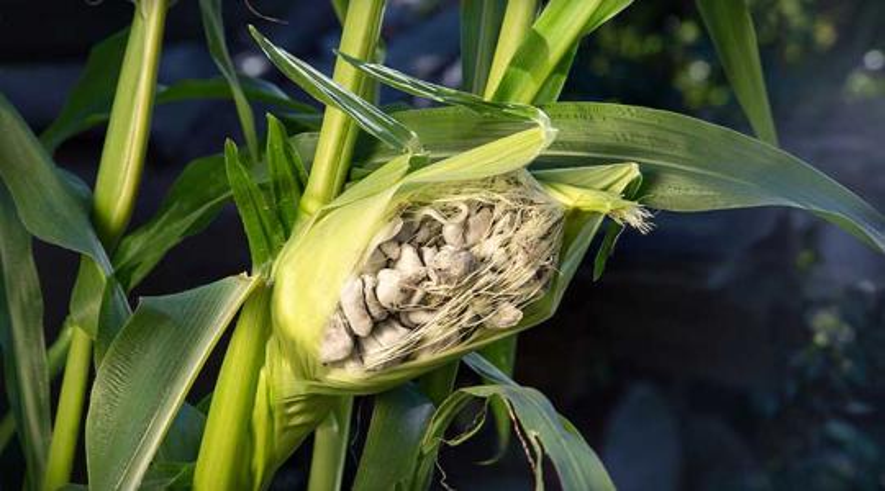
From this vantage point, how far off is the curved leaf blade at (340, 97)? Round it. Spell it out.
eighty-four centimetres
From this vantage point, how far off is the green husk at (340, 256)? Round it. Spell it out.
eighty-three centimetres
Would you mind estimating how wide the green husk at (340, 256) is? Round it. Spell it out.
nine centimetres
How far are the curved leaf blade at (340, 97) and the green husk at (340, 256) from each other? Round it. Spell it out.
seven centimetres
